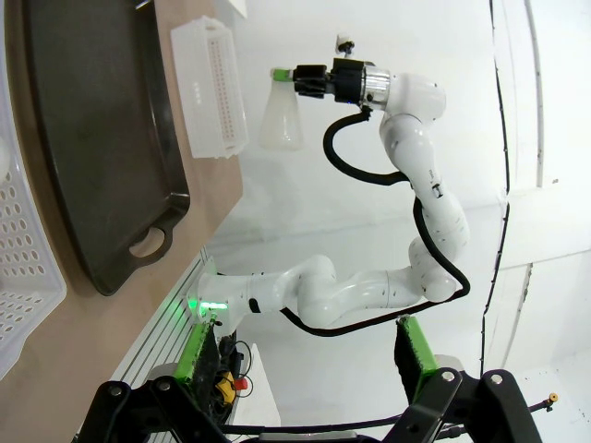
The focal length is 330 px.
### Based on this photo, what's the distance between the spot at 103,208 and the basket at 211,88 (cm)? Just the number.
33.3

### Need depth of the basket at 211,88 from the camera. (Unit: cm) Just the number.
57.5

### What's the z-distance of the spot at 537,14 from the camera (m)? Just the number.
1.047

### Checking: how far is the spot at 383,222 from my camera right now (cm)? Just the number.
172.1

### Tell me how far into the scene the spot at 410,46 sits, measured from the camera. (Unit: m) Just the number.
1.259

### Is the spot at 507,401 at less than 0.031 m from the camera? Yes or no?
No

